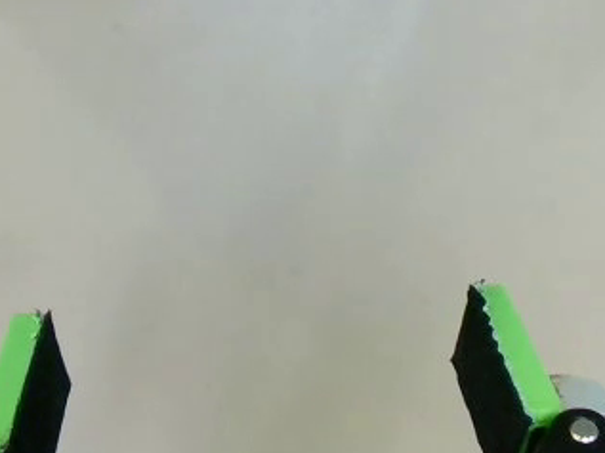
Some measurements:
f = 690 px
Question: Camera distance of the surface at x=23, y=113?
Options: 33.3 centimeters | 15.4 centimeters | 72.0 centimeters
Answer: 33.3 centimeters

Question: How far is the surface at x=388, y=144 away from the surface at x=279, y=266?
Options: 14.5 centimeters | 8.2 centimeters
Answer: 8.2 centimeters

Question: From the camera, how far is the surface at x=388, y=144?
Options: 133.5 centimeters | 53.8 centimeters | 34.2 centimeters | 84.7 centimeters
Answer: 34.2 centimeters

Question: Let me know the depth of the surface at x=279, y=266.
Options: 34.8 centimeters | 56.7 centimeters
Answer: 34.8 centimeters

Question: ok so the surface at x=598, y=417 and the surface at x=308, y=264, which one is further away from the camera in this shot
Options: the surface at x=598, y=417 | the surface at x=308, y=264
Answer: the surface at x=308, y=264

